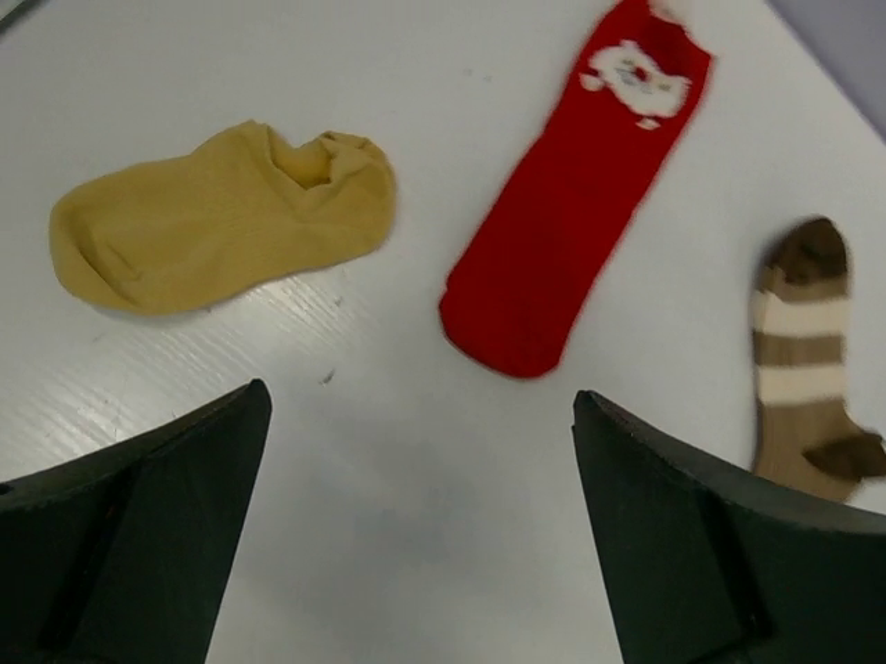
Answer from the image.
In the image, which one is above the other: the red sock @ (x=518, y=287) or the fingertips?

The red sock @ (x=518, y=287).

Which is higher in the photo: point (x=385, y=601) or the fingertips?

The fingertips.

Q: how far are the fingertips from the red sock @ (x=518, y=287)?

Around 174 millimetres.

